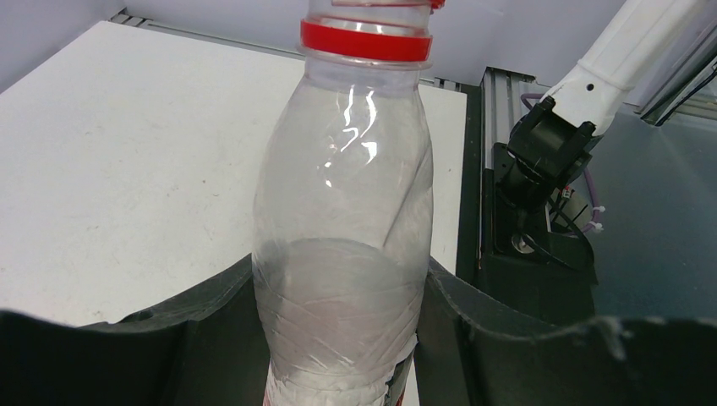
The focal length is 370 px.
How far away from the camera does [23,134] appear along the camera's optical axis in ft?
1.645

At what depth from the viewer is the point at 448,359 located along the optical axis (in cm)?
8.1

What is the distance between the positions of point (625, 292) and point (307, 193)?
49.6 cm

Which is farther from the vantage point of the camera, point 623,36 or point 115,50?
point 115,50

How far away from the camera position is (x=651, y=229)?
0.499 meters

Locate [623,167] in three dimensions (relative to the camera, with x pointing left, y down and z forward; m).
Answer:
(-0.420, -0.062, 0.568)

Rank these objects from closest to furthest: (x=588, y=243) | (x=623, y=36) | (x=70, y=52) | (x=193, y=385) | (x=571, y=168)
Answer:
1. (x=193, y=385)
2. (x=623, y=36)
3. (x=571, y=168)
4. (x=588, y=243)
5. (x=70, y=52)

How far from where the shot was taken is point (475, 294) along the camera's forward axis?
93 mm

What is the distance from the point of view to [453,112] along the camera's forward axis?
61.5 centimetres

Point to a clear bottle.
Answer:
(343, 255)

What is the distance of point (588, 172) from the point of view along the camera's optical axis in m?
0.545

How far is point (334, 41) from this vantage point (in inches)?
3.12

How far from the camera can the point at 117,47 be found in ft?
2.085

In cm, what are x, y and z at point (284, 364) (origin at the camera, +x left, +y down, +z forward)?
(2.1, 4.6, 10.7)

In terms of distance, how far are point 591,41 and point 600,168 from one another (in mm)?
226

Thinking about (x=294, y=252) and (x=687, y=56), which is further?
(x=687, y=56)

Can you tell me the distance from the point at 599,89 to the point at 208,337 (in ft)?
1.329

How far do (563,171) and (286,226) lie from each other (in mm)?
382
